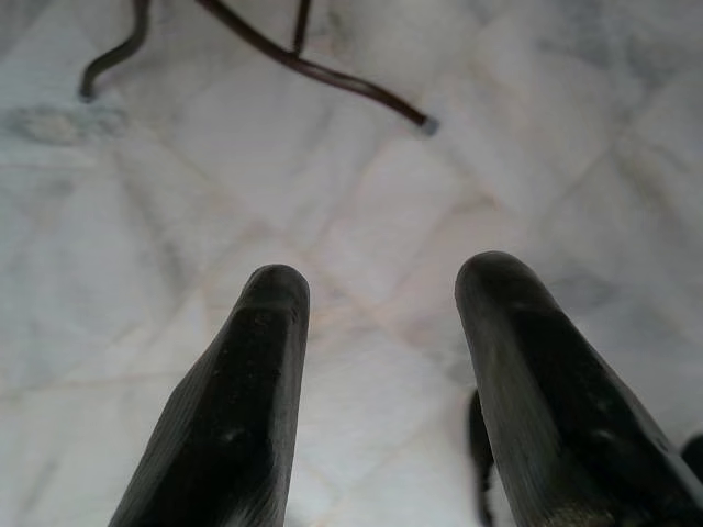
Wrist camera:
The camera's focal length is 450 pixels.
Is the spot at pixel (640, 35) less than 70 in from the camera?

yes

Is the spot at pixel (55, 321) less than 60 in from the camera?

yes

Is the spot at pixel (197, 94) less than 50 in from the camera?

yes

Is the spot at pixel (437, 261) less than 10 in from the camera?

no

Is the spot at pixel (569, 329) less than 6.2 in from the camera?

yes

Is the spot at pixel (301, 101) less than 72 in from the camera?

yes

